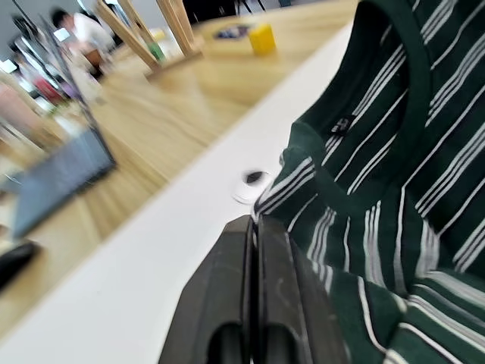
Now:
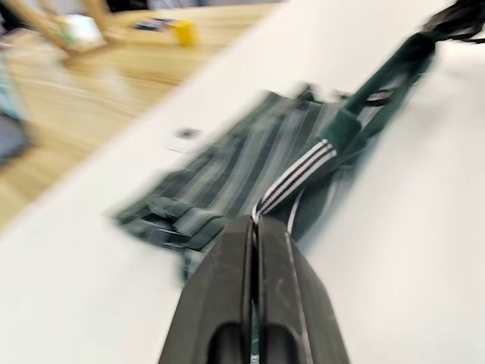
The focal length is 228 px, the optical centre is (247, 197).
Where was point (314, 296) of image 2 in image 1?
on the gripper
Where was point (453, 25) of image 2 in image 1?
out of view
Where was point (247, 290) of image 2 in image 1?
on the gripper
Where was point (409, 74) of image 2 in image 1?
out of view
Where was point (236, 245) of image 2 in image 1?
on the gripper
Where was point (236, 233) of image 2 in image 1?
on the gripper
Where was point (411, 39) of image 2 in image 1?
out of view
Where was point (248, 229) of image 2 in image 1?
on the gripper
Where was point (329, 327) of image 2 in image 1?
on the gripper
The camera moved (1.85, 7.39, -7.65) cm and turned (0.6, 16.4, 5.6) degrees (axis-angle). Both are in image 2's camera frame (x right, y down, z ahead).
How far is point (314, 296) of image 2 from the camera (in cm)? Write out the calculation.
Same point in image 1: it moves with the camera, so can't triangulate
Estimated depth: about 5.9 cm
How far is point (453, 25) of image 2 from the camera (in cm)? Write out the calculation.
Same point in image 1: out of view, so can't triangulate
Estimated depth: about 22.4 cm
